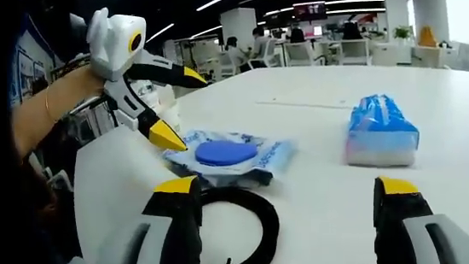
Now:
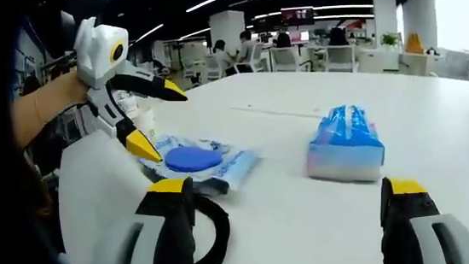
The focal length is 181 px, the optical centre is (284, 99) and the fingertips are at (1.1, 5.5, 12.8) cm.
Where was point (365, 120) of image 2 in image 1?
[397, 107]
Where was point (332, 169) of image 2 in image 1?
[371, 155]
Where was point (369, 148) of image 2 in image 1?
[405, 133]
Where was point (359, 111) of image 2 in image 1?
[390, 99]
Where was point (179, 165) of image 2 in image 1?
[211, 159]
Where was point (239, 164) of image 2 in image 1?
[278, 155]
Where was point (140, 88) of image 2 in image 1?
[159, 77]
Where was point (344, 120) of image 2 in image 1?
[380, 108]
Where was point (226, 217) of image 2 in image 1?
[272, 209]
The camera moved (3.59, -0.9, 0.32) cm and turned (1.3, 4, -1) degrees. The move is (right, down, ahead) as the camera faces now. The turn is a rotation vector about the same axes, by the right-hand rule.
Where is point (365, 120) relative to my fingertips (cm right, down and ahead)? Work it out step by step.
In image 1: (397, 107)
Lens distortion: too large to triangulate
Depth by eye ≈ 24.1 cm
Right of the camera ≈ 11.6 cm
Down from the camera ≈ 2.9 cm
Offset = (right, down, depth) - fingertips = (11.6, 2.9, 24.1) - (1.1, 5.5, 12.8) = (10.5, -2.6, 11.3) cm
Between the fingers? no
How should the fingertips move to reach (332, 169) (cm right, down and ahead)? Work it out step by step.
In image 1: (371, 155)
Lens distortion: too large to triangulate
Depth by eye ≈ 21.2 cm
Right of the camera ≈ 6.2 cm
Down from the camera ≈ 8.8 cm
Offset = (right, down, depth) - fingertips = (6.2, 8.8, 21.2) - (1.1, 5.5, 12.8) = (5.1, 3.3, 8.4) cm
Between the fingers? no
